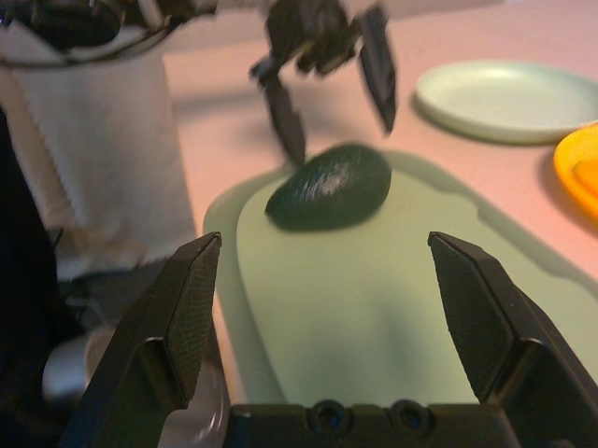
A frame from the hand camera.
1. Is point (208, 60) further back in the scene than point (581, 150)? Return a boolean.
true
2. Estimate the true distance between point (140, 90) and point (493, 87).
approximately 705 millimeters
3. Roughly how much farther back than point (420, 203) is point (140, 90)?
approximately 528 millimeters
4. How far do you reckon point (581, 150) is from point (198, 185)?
approximately 321 millimeters
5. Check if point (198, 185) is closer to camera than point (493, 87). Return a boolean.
true
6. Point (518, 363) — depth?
approximately 79 millimeters
